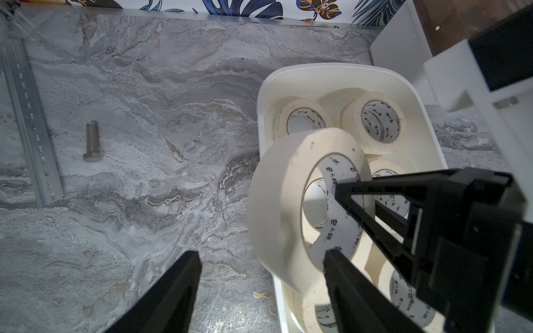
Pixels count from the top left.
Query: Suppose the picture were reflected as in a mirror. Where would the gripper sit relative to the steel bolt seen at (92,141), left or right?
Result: left
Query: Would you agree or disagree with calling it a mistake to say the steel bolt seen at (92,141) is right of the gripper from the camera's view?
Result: agree
